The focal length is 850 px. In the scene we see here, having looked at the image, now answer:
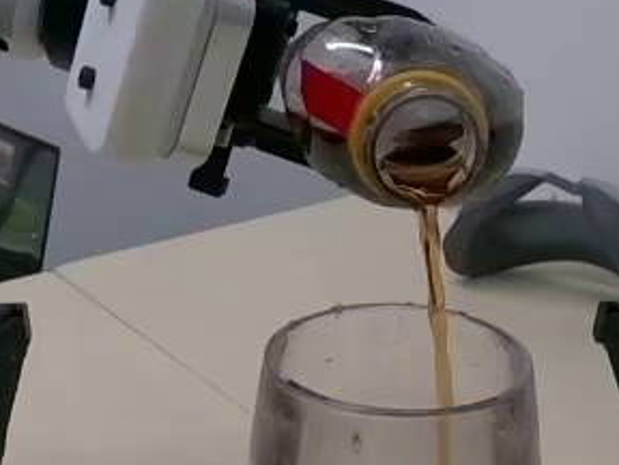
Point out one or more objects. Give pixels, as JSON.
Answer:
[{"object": "squat clear plastic bottle", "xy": [400, 110]}]

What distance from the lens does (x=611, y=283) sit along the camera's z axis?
0.669 metres

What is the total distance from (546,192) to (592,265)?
0.074 metres

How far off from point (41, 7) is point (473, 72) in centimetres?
12.7

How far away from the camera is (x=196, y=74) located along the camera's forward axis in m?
0.211

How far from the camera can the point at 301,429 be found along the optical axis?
208 mm

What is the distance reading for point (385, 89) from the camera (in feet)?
0.634

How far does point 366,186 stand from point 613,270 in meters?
0.492

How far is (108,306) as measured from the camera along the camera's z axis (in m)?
0.626

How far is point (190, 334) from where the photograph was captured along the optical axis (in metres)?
0.582

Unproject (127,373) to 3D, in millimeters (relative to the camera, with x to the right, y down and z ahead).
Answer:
(-115, 89, 526)

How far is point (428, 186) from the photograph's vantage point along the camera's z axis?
0.204 metres

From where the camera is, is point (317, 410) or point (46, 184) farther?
point (46, 184)

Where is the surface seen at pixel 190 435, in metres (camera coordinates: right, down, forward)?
(-0.066, 0.111, 0.455)

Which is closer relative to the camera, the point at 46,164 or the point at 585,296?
the point at 585,296

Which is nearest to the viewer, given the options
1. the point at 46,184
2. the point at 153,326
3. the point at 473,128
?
the point at 473,128

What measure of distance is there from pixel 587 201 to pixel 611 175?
126 mm

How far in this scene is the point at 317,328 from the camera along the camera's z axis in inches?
8.97
